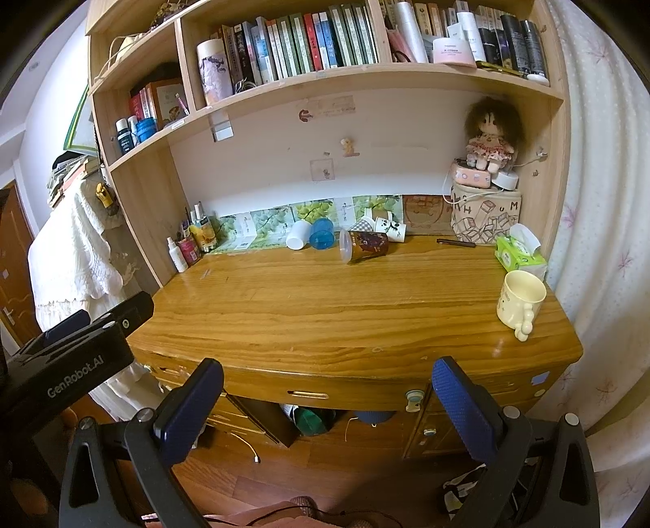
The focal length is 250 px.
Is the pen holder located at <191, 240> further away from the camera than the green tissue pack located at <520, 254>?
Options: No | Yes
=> Yes
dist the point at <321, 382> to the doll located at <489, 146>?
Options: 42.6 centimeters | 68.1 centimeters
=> 68.1 centimeters
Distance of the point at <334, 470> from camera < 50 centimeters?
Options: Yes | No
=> No
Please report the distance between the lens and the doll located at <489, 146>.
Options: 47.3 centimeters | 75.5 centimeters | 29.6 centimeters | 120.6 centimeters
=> 47.3 centimeters
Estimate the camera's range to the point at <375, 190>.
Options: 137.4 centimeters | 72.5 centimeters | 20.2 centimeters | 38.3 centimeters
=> 72.5 centimeters
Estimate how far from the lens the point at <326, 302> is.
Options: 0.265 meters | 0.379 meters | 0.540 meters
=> 0.540 meters
